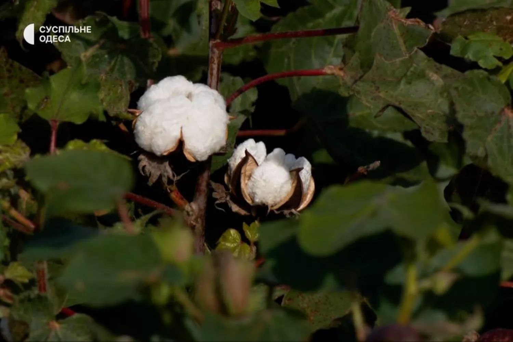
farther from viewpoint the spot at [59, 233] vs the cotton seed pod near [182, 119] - The cotton seed pod near [182, 119].
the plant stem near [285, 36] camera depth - 972 millimeters.
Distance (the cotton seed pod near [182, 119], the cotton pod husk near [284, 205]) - 115 millimeters.
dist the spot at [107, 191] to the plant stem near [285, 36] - 381 millimeters.
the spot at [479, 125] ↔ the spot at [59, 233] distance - 399 millimeters.
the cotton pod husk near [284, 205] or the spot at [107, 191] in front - The spot at [107, 191].
